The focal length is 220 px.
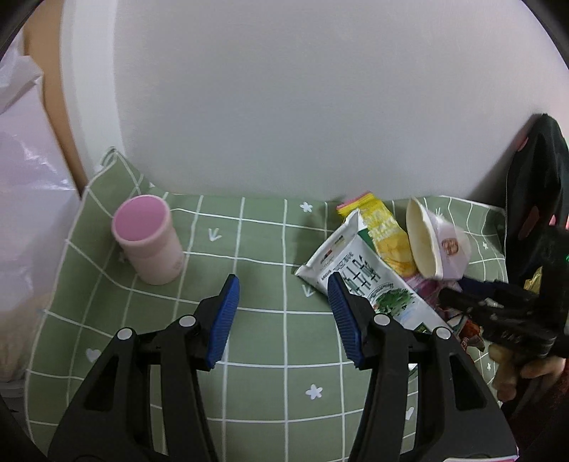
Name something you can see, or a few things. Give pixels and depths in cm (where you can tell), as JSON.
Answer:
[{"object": "white plastic bag", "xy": [28, 177]}, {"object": "green checked cloth", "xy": [248, 356], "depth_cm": 15.5}, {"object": "carton", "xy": [369, 284], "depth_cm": 17.4}, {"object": "yellow snack packet", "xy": [387, 237], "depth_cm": 19.9}, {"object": "upright pink cup", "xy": [149, 241], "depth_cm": 13.5}]

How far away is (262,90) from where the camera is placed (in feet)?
0.539

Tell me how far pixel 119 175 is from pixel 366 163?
254 millimetres

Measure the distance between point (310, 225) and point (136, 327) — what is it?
0.211 metres

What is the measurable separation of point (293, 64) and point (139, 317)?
25.5 cm

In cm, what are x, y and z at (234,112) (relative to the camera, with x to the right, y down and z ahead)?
(-4.4, -10.8, 17.9)

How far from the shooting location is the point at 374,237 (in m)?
0.200

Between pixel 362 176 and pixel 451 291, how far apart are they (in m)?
0.161

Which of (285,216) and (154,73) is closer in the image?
(154,73)

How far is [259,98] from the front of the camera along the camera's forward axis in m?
0.170

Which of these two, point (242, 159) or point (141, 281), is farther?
point (242, 159)

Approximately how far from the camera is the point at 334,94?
167mm

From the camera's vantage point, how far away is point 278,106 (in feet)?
0.579

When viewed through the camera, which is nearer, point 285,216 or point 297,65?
point 297,65

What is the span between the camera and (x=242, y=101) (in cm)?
17.1

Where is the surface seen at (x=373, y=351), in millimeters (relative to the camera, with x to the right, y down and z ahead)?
(33, 44, 65)

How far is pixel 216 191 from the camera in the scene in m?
0.249

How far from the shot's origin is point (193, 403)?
0.041m
